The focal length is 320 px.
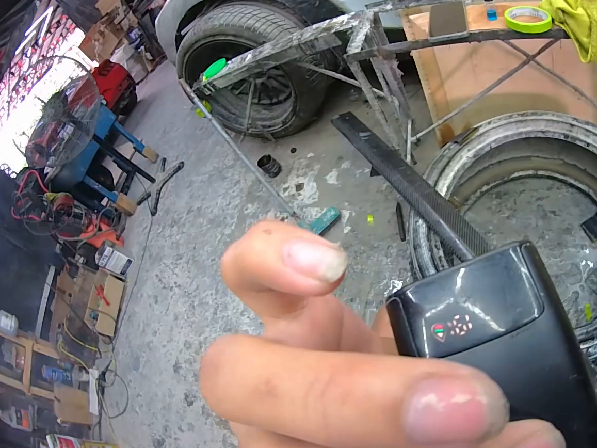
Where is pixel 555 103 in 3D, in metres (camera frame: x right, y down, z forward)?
(0.739, -0.373, 0.660)

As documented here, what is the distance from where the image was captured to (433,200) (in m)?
0.667

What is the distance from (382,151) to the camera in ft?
2.589

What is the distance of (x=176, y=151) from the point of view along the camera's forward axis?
2.024 meters

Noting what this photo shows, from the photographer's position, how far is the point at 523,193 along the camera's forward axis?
2.540ft

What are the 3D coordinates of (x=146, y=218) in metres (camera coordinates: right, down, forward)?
(-0.957, -0.035, 1.820)

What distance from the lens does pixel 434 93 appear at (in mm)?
831

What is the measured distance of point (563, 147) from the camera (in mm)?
675

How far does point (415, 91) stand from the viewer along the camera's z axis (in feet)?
3.830

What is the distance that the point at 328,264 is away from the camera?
0.064m

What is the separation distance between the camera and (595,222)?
0.591m

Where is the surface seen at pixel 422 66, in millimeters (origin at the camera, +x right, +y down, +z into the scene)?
(337, -460, 783)
